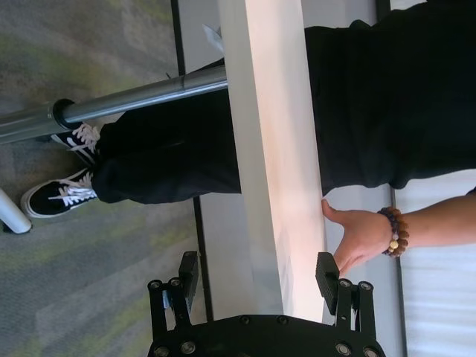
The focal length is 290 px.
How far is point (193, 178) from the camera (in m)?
0.701
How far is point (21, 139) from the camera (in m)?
0.499
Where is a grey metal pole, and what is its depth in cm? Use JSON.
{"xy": [60, 115], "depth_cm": 44.5}
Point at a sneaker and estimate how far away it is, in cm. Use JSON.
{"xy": [53, 197], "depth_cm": 82.2}
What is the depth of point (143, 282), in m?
1.208
